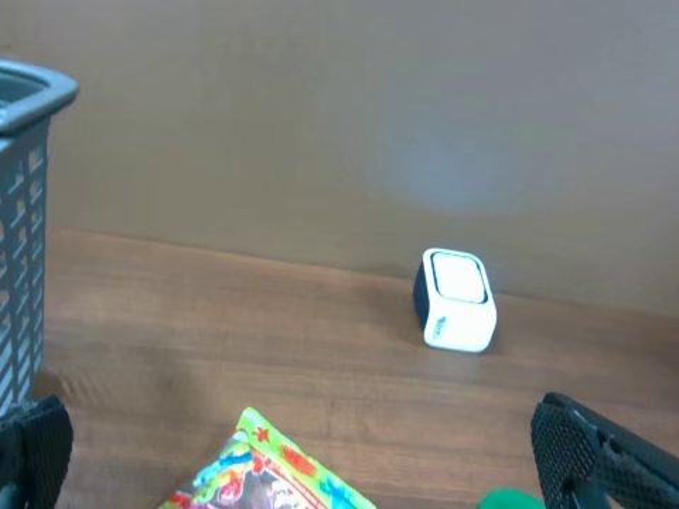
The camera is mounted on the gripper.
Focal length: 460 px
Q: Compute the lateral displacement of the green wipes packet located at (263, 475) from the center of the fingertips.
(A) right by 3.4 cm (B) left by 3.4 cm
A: B
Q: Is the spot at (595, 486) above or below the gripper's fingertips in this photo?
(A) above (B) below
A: B
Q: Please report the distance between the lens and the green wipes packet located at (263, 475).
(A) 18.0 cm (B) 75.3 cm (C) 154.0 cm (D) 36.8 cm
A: D
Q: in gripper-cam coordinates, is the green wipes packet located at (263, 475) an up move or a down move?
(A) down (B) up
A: A
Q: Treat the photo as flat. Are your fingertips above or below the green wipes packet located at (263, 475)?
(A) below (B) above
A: B
